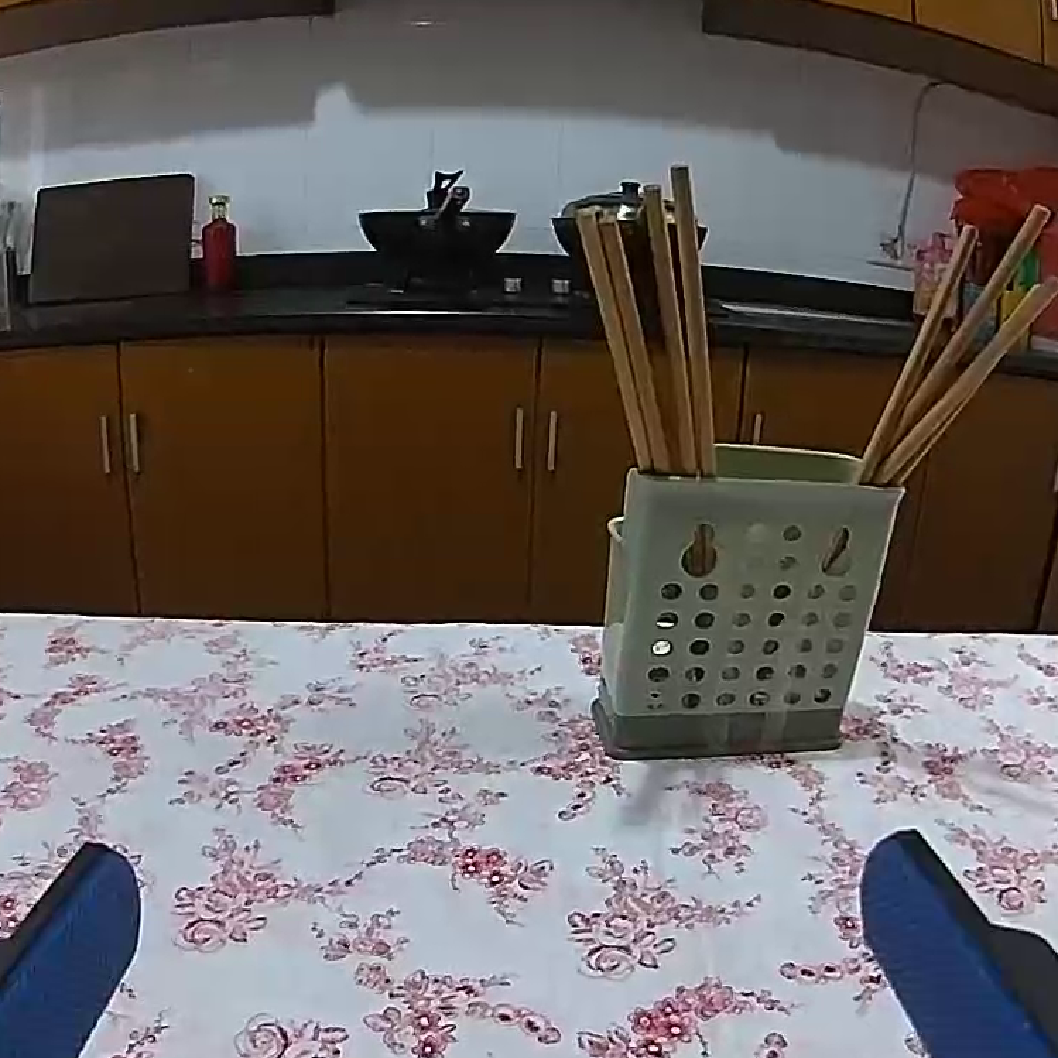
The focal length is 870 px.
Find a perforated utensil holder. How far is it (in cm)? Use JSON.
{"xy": [743, 586], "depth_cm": 39.2}
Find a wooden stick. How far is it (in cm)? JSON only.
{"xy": [688, 262], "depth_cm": 31.3}
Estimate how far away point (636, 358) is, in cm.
32.6
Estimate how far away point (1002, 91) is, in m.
1.735
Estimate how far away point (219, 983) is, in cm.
26.9
